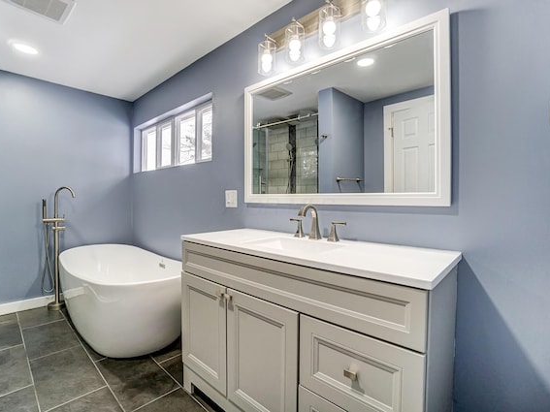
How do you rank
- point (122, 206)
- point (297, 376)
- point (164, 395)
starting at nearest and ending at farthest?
point (297, 376) → point (164, 395) → point (122, 206)

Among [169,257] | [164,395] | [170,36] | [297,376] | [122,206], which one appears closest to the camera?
[297,376]

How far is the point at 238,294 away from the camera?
1279mm

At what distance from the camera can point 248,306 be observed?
123 cm

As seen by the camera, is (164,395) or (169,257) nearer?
(164,395)

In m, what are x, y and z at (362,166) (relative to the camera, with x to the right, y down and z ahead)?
(0.44, -0.20, 1.44)

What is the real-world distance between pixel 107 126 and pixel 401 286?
11.8 feet

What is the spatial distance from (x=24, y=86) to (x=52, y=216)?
1300mm

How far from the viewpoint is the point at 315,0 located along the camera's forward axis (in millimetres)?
1591

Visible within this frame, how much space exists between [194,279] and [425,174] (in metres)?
1.26

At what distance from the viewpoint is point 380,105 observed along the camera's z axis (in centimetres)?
138

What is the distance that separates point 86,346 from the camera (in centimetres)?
208

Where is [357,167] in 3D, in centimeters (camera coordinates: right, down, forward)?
(43, -20, 146)

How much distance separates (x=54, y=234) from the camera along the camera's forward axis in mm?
2850

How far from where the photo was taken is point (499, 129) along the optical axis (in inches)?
42.0

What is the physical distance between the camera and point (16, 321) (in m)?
2.50

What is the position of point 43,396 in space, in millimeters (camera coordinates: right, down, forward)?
(-1283, 1053, 1550)

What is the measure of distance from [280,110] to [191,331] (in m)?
1.42

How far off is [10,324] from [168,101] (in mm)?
2463

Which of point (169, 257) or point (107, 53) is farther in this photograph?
point (169, 257)

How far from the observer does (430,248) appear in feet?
4.03

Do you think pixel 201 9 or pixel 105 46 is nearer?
pixel 201 9

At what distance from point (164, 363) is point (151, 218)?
1.69 m
